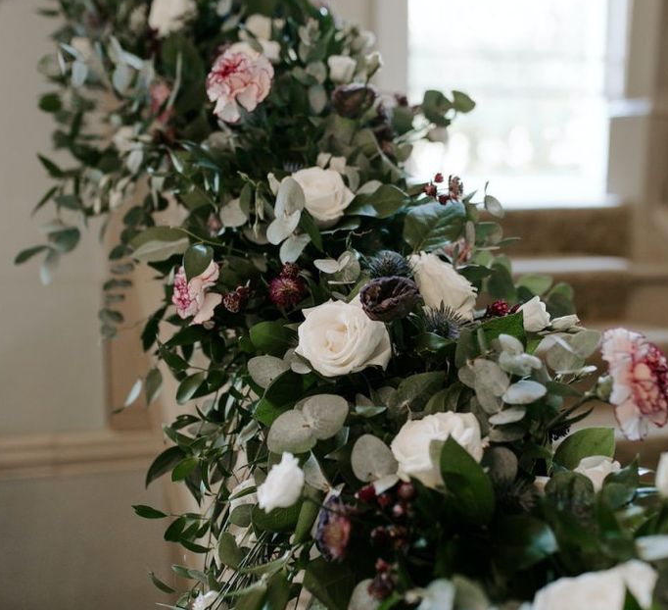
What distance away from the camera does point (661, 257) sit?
8.26ft

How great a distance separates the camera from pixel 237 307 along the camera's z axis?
849 millimetres

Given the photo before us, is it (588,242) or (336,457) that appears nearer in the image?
(336,457)

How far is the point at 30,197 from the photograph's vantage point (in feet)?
6.68

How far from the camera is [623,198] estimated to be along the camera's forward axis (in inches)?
104

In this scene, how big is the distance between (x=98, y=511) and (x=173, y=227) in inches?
50.2

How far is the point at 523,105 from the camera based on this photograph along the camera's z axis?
4.02 m

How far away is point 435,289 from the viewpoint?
762 mm

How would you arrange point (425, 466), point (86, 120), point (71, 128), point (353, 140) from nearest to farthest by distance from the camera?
point (425, 466) < point (353, 140) < point (71, 128) < point (86, 120)

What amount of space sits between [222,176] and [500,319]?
0.47 meters

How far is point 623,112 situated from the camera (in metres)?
2.61

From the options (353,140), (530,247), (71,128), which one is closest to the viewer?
(353,140)

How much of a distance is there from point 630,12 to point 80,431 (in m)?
2.07

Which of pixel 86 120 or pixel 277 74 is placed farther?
pixel 86 120

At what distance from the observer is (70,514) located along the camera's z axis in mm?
2011

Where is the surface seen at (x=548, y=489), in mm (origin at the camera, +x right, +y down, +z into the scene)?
(158, 136, 598)

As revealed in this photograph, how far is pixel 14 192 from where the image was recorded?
2.03 m

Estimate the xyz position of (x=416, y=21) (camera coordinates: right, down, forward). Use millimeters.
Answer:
(381, -1306, 3746)

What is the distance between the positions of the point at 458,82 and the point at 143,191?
7.75 feet

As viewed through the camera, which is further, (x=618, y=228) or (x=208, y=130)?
(x=618, y=228)

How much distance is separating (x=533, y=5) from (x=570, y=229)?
181cm

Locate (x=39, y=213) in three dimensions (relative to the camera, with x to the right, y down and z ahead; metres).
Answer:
(-0.74, -0.23, 2.06)

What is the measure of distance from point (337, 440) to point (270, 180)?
33cm
